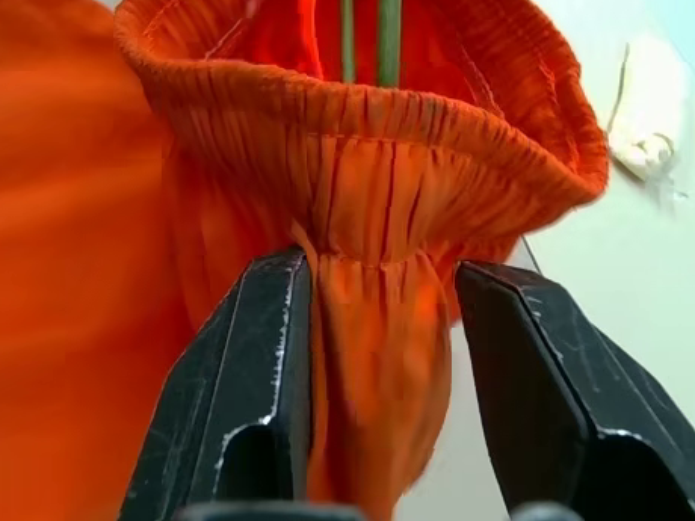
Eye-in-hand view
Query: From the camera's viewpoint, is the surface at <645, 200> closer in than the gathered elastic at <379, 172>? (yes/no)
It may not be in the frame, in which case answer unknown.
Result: no
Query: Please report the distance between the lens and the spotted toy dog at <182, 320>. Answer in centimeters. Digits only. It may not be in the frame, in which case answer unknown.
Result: unknown
